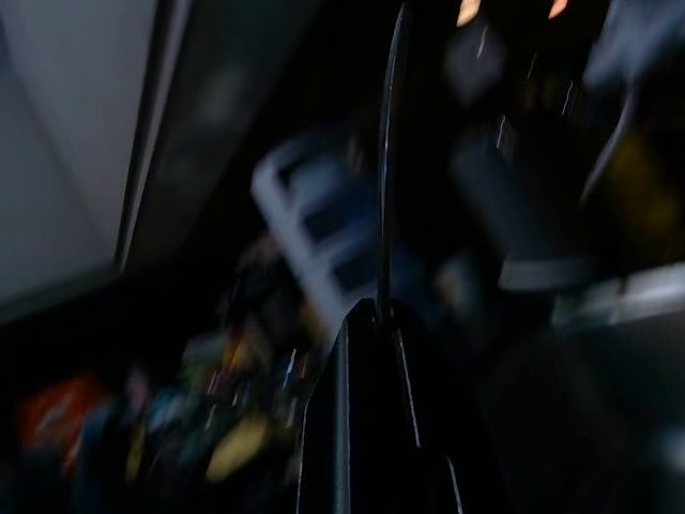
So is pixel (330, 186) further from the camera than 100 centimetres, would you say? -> Nope.
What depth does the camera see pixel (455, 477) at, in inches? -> 2.5 inches.
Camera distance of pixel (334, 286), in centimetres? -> 77.2 centimetres.
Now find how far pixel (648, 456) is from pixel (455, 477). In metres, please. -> 0.585 metres.
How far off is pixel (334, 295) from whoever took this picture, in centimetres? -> 76.7 centimetres.
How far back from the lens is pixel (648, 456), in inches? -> 19.4 inches.
